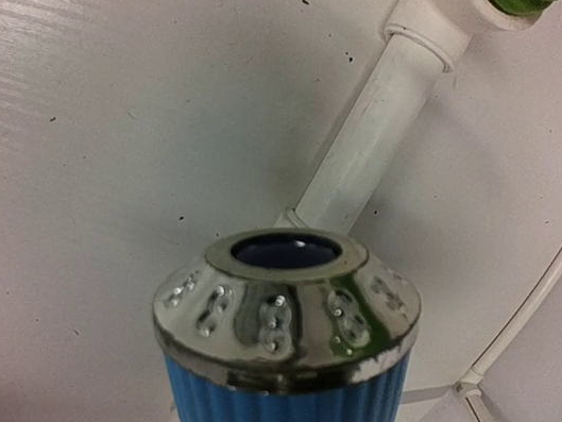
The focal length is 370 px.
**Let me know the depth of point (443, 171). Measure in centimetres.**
I'd say 19.9cm.

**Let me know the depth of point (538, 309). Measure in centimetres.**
I'd say 39.3cm.

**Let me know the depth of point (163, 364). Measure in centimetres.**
I'd say 19.1cm.

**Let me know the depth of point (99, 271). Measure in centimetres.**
I'd say 14.8cm.

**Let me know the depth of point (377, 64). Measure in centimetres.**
I'd say 13.4cm.

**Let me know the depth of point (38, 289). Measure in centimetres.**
I'd say 13.9cm.

